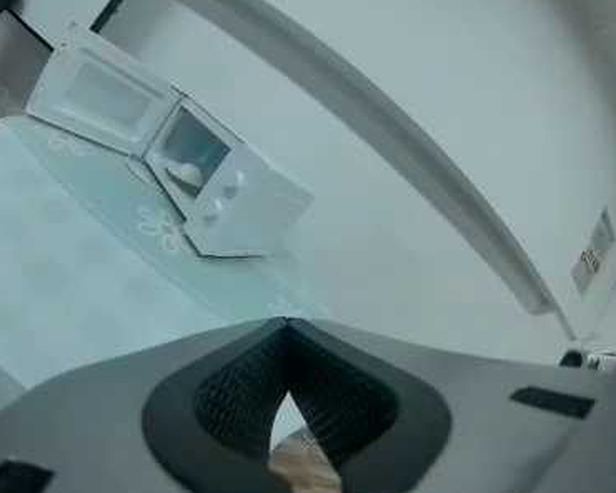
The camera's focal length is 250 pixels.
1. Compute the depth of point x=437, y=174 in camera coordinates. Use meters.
About 1.172 meters.
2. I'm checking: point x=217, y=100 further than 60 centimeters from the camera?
Yep.
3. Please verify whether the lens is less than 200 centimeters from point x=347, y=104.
Yep.
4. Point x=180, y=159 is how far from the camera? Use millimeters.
About 759 millimeters.
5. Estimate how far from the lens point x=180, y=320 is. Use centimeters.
About 36.6 centimeters.
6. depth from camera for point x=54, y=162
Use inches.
About 13.8 inches.
